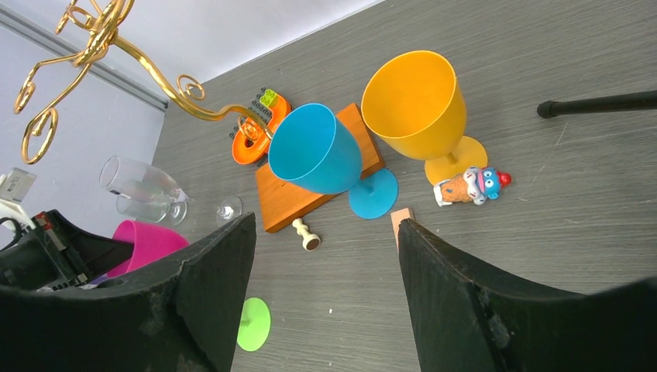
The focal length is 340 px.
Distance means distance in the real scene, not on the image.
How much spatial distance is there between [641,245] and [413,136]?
8.96 inches

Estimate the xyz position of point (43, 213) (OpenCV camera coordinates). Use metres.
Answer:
(-0.339, 0.031, 0.392)

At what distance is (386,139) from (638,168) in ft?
0.795

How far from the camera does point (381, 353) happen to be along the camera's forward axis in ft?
1.258

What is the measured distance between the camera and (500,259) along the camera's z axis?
34.8 centimetres

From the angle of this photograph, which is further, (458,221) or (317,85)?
(317,85)

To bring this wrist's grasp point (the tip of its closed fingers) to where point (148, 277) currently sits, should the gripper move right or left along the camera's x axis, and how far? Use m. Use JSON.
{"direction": "left", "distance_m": 0.041}

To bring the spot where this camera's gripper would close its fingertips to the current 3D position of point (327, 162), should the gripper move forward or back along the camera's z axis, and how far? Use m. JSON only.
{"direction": "forward", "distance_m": 0.166}

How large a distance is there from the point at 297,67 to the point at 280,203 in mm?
290

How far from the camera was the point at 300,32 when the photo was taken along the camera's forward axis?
68.7 centimetres

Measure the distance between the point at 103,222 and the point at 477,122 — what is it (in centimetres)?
86.0

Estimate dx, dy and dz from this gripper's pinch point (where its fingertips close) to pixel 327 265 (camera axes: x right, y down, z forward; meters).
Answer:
(-0.001, 0.092, 0.315)

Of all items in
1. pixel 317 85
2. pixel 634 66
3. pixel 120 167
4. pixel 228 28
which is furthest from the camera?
pixel 228 28

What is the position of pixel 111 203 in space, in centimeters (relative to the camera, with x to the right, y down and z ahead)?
(-55.1, 4.1, 83.7)

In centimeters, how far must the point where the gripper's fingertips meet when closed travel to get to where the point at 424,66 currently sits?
21.4

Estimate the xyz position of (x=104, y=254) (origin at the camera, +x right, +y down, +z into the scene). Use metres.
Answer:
(-0.298, 0.089, 0.439)

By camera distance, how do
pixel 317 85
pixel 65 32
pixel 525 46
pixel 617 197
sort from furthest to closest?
pixel 65 32 > pixel 317 85 > pixel 525 46 > pixel 617 197

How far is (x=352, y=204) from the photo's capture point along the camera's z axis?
1.547ft

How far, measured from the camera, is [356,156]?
0.352 m

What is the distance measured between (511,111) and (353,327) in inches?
12.70

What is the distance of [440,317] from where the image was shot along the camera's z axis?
3.62 inches

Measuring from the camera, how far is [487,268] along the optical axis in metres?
0.090

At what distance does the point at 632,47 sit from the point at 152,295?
0.477 meters

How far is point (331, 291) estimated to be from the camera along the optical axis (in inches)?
17.62

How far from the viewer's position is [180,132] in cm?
82.6

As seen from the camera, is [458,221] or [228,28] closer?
[458,221]

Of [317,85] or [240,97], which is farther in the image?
[240,97]
